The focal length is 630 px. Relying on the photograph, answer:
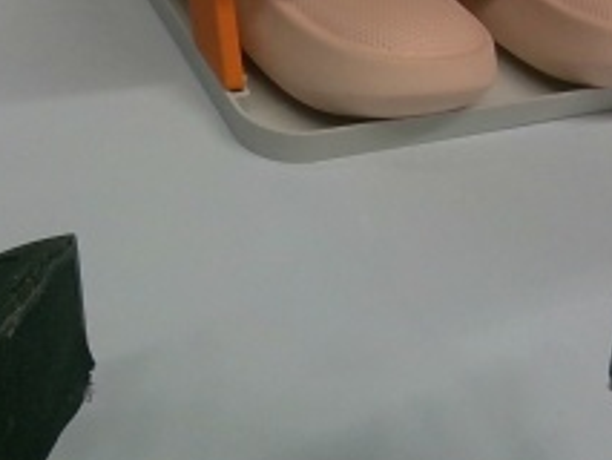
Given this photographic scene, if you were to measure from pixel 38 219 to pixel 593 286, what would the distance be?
0.554 ft

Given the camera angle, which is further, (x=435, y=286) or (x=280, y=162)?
(x=280, y=162)

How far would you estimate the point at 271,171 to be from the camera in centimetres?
21.4

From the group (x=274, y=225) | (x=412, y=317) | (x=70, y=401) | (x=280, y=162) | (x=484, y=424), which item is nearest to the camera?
(x=70, y=401)

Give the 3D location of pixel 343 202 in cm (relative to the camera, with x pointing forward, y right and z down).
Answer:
(20.6, 1.2, -0.9)

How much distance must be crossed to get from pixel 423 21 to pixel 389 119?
0.038 m

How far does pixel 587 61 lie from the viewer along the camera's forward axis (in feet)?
0.839

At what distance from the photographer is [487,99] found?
0.873 feet

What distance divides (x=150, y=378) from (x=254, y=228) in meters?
0.061

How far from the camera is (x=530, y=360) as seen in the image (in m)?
0.168

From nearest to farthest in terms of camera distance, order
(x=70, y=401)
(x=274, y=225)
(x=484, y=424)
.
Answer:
(x=70, y=401), (x=484, y=424), (x=274, y=225)

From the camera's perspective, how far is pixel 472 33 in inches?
9.12

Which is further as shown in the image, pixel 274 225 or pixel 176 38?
pixel 176 38

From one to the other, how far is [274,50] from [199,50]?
35 mm

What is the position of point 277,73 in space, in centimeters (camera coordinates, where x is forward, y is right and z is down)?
(23.0, -1.1, -5.7)

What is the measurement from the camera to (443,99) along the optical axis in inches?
8.70

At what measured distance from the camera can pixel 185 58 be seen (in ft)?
0.857

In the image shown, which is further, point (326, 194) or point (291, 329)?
point (326, 194)

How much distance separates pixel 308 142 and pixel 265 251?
0.049 m

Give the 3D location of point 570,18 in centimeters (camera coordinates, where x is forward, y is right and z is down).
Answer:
(25.5, 10.6, -8.5)

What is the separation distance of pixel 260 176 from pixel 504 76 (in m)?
0.136

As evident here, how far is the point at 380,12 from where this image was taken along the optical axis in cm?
22.6

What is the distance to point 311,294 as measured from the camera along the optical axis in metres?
0.175
